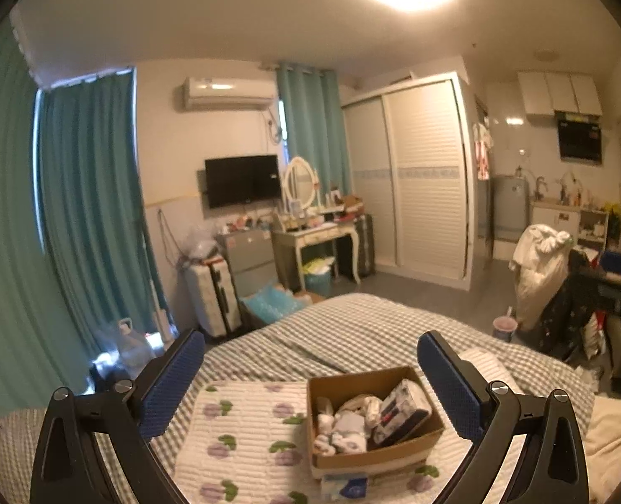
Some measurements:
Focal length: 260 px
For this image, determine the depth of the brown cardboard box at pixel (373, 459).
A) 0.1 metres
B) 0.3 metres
B
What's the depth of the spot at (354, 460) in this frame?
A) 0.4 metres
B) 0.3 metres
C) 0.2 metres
B
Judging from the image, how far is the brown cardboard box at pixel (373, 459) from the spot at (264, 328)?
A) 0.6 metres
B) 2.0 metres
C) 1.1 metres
A
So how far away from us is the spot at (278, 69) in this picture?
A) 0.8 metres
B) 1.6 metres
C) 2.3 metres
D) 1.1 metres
C
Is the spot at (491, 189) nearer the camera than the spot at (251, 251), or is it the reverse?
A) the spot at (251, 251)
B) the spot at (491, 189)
A
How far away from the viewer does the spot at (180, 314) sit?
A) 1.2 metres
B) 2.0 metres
B
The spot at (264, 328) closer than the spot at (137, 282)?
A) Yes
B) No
A
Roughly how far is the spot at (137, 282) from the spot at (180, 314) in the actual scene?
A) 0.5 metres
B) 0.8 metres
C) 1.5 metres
A
